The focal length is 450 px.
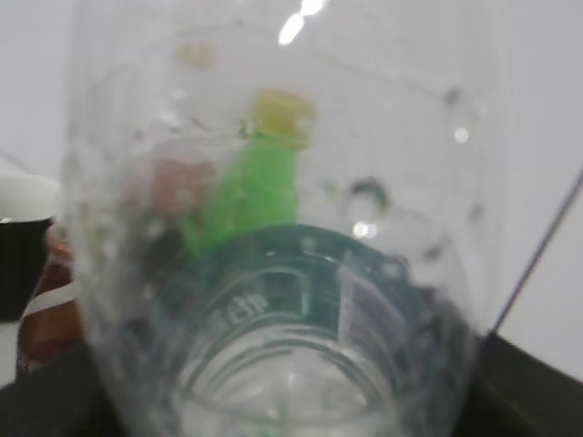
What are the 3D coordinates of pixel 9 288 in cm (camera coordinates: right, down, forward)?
(-20.7, 6.3, 32.9)

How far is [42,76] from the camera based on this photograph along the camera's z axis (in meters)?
0.482

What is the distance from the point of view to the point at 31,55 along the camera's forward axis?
0.478 m

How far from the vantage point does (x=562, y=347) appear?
324 mm

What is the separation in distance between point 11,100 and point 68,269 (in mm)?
360

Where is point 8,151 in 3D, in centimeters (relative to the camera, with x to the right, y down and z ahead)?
(-32.8, -5.8, 51.9)

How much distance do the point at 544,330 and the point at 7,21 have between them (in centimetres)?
57.6

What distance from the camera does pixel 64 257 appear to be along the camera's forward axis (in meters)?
0.232

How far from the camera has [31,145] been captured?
20.08 inches

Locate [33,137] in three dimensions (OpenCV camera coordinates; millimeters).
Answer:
(-292, -72, 507)

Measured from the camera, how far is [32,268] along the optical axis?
0.337 metres

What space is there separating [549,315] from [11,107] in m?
0.561

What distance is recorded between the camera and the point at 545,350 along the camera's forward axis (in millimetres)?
329

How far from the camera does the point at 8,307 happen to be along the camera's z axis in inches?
12.96

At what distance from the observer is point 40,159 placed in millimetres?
511
